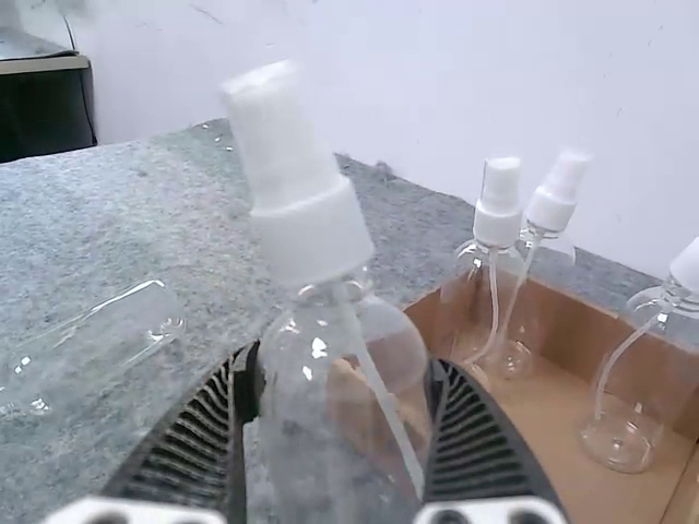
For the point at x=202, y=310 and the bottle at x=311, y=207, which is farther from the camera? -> The more distant is the point at x=202, y=310.
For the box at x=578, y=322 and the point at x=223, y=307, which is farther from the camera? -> The more distant is the point at x=223, y=307.
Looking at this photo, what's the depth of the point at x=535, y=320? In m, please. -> I'd estimate 0.316 meters.
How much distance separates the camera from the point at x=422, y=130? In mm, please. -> Somewhere near 570 millimeters.
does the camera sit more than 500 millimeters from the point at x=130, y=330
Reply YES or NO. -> NO
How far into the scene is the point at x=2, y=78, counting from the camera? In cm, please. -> Depth: 113.3 centimeters.
